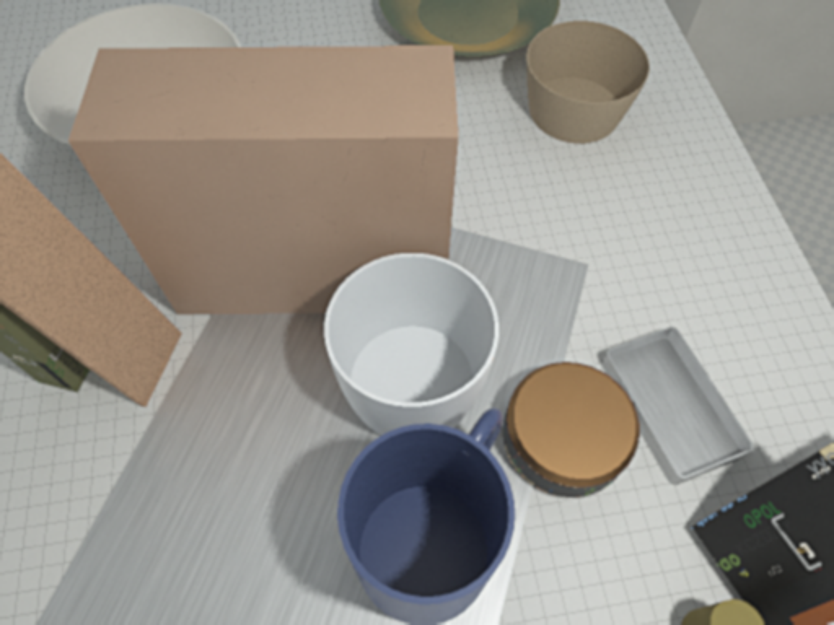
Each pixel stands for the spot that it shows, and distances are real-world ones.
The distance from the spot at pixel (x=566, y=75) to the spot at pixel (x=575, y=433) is 369 mm.
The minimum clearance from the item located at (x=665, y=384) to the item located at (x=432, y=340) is 90 mm.
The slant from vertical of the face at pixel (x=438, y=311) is 7 deg.
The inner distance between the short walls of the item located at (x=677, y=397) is 96 mm.
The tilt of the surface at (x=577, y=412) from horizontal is 0 deg.
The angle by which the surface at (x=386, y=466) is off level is 90 deg.
